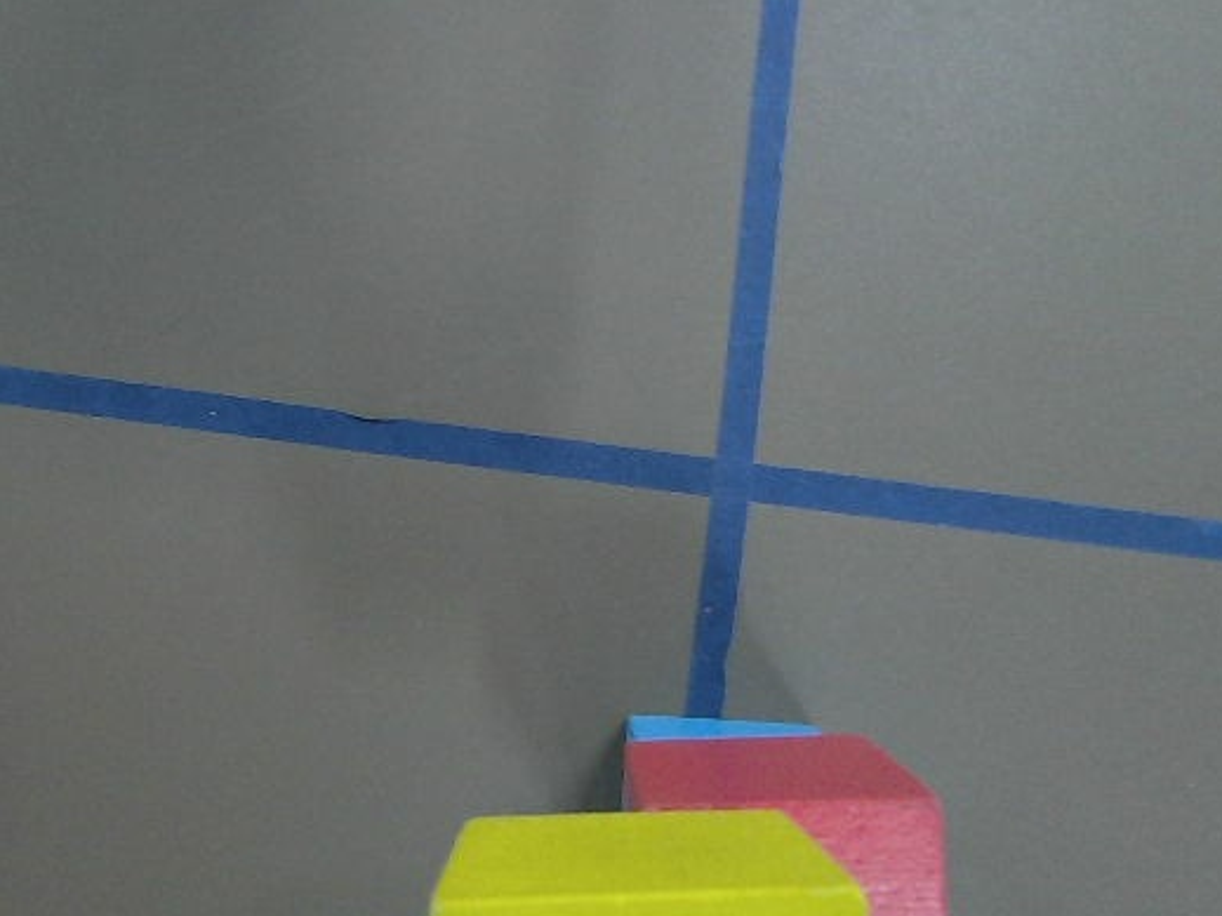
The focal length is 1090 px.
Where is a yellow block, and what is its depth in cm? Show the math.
Location: (733, 881)
Edges: (441, 881), (853, 881)
Span in pixels = 853 - 441 = 412 px
True span ~ 5.7 cm
Distance from the camera = focal length * true span / span in pixels = 1090 * 5.7 / 412 = 15.1 cm
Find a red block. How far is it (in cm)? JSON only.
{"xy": [837, 782], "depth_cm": 20.8}
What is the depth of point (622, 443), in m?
0.29
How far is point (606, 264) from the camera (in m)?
0.29
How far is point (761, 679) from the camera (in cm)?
28.1
